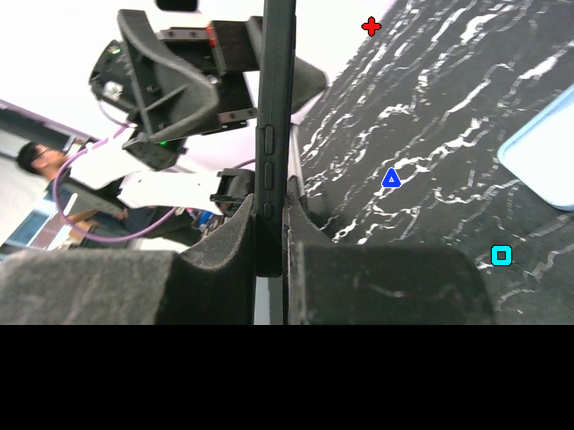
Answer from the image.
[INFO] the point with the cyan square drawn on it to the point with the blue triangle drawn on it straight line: 6 in
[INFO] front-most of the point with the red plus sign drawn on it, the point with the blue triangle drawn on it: the point with the blue triangle drawn on it
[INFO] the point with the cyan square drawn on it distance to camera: 9 in
